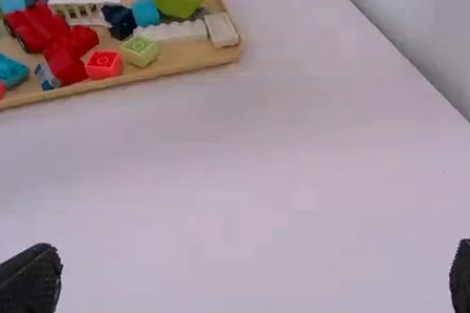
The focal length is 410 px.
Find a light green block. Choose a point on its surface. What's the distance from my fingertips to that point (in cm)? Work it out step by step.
Where the fingertips would meet: at (259, 265), depth ~ 9.5 cm
Light green block: at (140, 50), depth ~ 50.0 cm
Forward = object depth - fingertip depth = 50.0 - 9.5 = 40.5 cm
Right of the fingertips ~ -14.2 cm
Down from the fingertips ~ -11.2 cm
Straight-line distance = sqrt(forward**2 + right**2 + down**2) = sqrt(40.5**2 + (-14.2)**2 + (-11.2)**2) = 44.4 cm
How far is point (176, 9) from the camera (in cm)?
55.4
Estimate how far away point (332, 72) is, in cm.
50.8
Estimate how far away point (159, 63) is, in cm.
51.3
